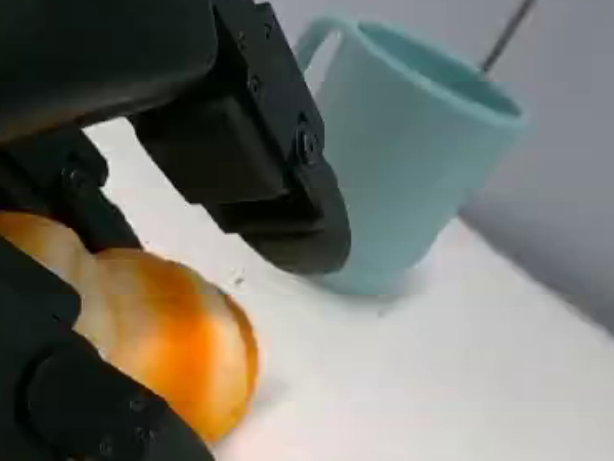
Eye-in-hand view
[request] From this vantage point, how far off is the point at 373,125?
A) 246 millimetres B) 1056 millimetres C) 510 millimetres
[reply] A
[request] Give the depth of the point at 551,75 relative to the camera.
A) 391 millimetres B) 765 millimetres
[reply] A
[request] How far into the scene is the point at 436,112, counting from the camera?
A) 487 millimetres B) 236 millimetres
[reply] B
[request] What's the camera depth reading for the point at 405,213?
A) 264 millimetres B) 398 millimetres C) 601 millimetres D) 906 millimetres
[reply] A
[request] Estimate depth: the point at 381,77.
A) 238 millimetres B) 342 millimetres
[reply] A
